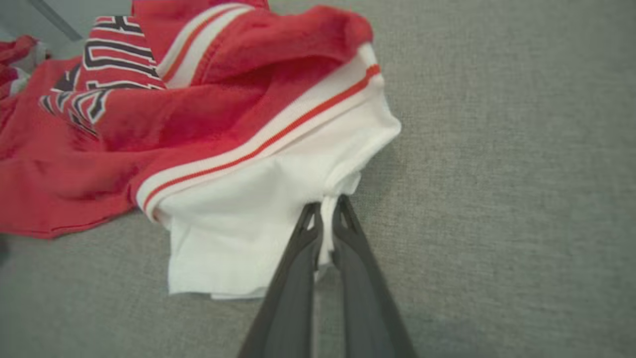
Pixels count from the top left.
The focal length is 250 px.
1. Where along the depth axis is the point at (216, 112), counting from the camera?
12.6 centimetres
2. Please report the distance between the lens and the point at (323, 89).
11.1 centimetres
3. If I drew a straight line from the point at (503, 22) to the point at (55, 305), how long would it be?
34.1 centimetres
